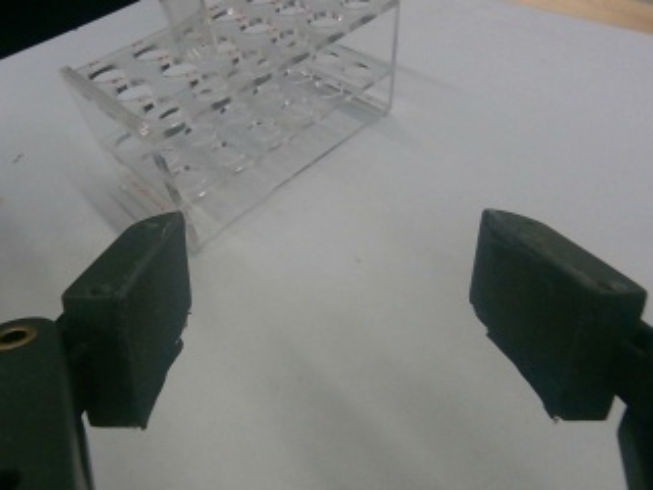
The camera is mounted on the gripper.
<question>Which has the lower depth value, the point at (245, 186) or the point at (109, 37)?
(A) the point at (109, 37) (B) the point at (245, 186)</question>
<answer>B</answer>
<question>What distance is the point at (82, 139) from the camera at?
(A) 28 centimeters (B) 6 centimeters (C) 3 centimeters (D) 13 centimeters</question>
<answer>A</answer>
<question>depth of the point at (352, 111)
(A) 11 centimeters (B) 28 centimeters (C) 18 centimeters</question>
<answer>B</answer>
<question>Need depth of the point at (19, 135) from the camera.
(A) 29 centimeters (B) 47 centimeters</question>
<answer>A</answer>
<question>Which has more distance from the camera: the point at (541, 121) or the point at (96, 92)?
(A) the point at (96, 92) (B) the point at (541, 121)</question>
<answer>B</answer>
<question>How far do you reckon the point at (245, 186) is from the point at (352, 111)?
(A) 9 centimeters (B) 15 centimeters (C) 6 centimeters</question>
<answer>A</answer>
